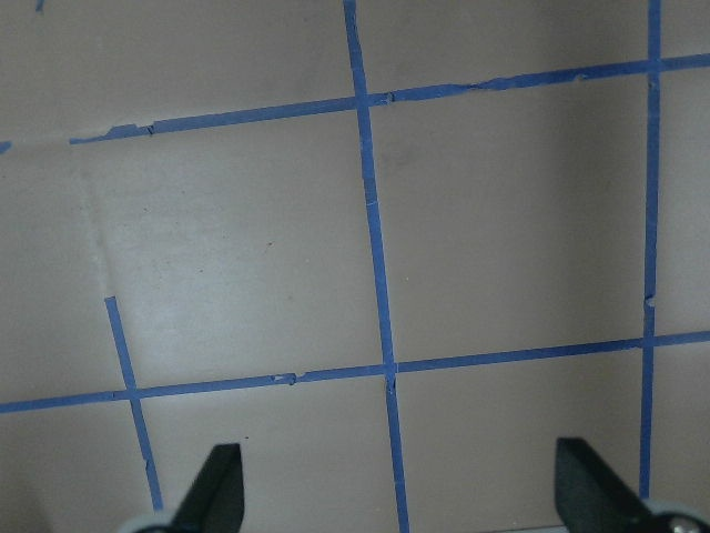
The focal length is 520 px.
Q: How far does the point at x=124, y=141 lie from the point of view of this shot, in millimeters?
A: 435 millimeters
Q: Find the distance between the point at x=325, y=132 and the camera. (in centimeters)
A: 43.2 centimeters
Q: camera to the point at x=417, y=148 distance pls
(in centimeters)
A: 43.5 centimeters
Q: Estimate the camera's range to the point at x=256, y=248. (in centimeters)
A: 45.9 centimeters
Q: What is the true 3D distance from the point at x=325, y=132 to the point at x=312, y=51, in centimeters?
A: 6.4 centimeters
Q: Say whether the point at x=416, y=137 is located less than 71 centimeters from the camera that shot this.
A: yes
